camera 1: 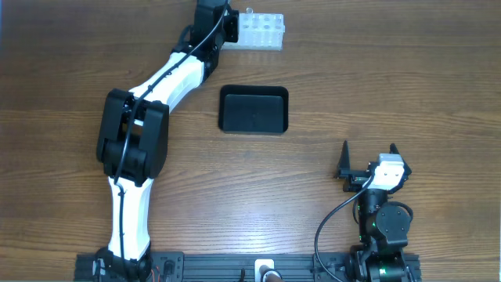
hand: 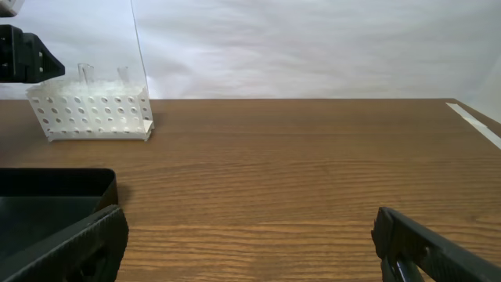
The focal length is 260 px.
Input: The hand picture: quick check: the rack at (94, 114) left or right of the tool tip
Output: Left.
